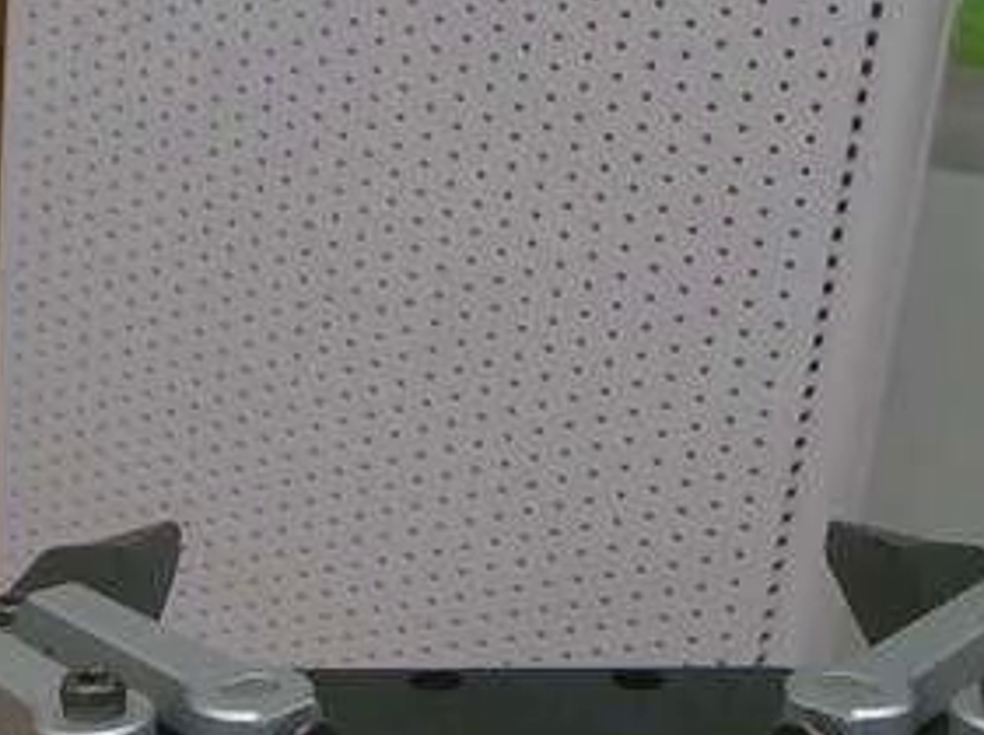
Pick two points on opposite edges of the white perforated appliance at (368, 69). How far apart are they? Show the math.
Physical size ≈ 54.9 cm
Edges: (10, 61), (937, 83)
Size in pixels = √((937 − 10)² + (83 − 61)²) = 927 px
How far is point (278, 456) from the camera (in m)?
0.840
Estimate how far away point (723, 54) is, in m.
0.691
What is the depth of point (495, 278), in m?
0.762
